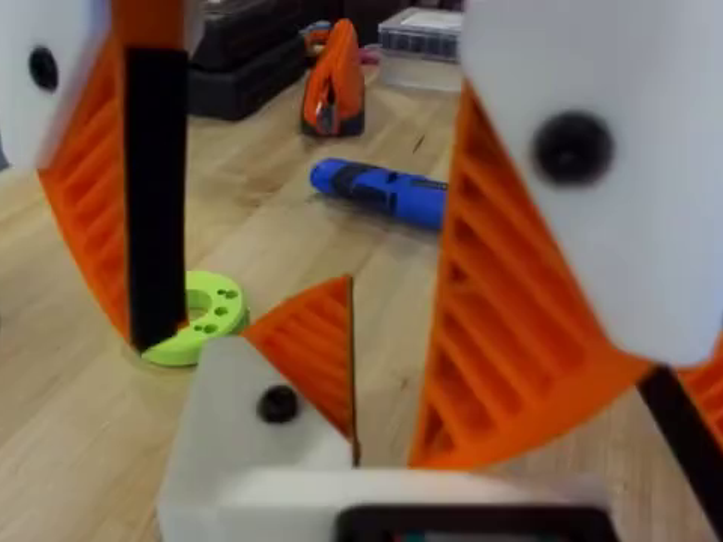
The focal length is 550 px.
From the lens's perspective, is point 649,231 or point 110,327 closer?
point 649,231

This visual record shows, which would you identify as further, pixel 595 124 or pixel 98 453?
pixel 98 453

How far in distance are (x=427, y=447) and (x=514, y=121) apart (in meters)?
0.080

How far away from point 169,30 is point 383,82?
2.391 ft

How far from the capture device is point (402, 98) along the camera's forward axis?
2.622 feet

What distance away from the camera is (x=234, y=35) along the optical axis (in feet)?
2.264

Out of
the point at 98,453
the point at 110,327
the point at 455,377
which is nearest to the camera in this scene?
the point at 455,377

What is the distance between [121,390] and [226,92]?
45.4cm

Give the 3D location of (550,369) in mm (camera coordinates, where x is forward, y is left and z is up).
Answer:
(108, -37, -19)

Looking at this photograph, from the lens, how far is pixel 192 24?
0.166m

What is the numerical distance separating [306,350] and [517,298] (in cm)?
5.0

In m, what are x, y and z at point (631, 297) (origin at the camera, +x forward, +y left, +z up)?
(0.089, -0.043, -0.004)

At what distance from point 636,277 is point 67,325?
0.425 metres

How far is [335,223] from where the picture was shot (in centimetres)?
53.2

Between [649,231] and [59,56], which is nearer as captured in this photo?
[649,231]

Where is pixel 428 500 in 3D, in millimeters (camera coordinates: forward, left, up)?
(93, -11, -39)

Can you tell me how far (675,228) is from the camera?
81 mm

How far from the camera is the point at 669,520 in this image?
0.298 m

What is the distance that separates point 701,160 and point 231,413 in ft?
0.291

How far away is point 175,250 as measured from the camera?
0.174m

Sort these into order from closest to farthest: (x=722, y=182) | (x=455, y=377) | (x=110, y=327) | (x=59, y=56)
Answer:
(x=722, y=182), (x=455, y=377), (x=59, y=56), (x=110, y=327)

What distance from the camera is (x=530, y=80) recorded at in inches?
3.45

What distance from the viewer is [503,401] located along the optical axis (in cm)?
11.8
